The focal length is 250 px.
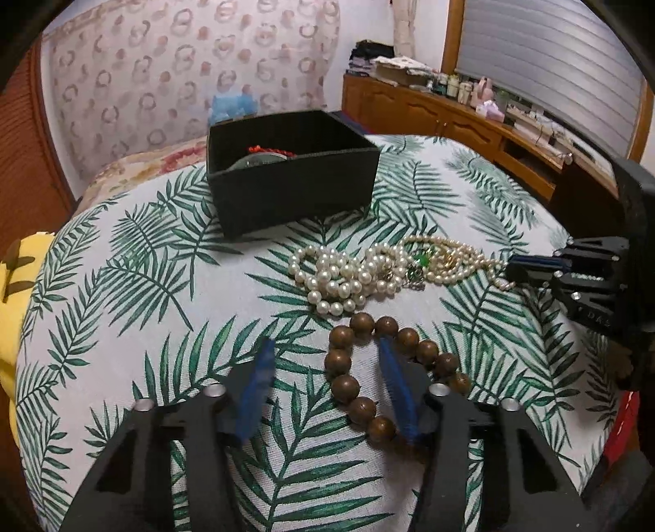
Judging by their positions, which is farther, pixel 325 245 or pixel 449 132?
pixel 449 132

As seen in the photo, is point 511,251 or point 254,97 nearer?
point 511,251

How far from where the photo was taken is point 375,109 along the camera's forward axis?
5.183 feet

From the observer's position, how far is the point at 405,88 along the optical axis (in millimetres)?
1258

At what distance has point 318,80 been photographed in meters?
1.630

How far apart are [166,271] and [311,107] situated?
7.185ft

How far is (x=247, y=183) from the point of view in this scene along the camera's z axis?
0.502 ft

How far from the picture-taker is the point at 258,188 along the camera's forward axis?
0.159m

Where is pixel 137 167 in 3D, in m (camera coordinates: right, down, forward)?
(-0.900, -0.527, 0.854)

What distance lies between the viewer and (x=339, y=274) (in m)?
0.149

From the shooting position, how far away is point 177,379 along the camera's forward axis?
0.114m

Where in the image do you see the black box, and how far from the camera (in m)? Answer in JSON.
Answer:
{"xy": [286, 176], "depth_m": 0.161}

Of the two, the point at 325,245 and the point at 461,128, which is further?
the point at 461,128

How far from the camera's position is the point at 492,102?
92.3cm

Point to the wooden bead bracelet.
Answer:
(360, 368)

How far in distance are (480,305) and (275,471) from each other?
0.166 meters

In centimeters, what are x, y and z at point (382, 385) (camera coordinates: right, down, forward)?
(2.9, 5.6, 12.2)

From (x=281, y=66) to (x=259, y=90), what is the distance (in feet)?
0.892

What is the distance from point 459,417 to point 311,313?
102 millimetres
